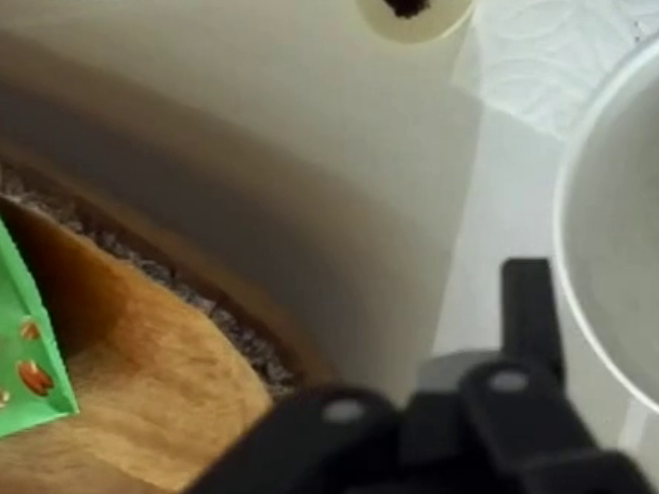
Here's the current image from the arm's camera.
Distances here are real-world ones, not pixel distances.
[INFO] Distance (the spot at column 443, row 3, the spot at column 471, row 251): 3.1 in
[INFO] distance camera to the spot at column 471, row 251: 13.8 in
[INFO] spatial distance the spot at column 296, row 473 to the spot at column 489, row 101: 9.3 in
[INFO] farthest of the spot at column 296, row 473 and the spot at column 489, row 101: The spot at column 489, row 101
